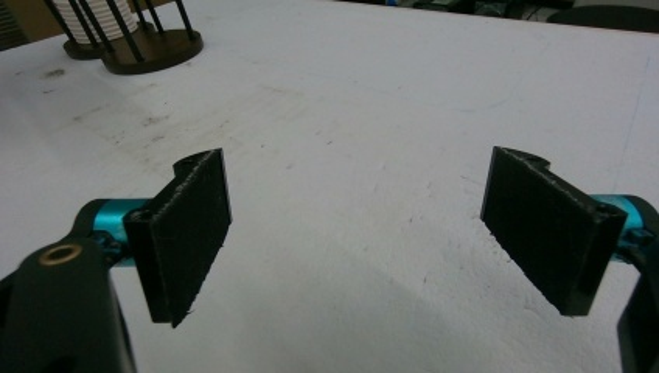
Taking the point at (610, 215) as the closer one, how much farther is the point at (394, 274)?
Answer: 7.7 cm
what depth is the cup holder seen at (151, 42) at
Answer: 38.6 cm
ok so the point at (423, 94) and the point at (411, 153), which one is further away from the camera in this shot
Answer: the point at (423, 94)
